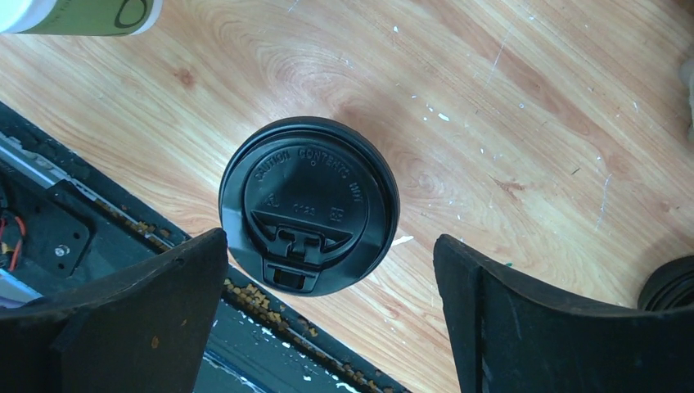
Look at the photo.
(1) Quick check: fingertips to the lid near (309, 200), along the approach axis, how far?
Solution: 20 mm more.
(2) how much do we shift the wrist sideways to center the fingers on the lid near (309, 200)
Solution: That's 10 mm left.
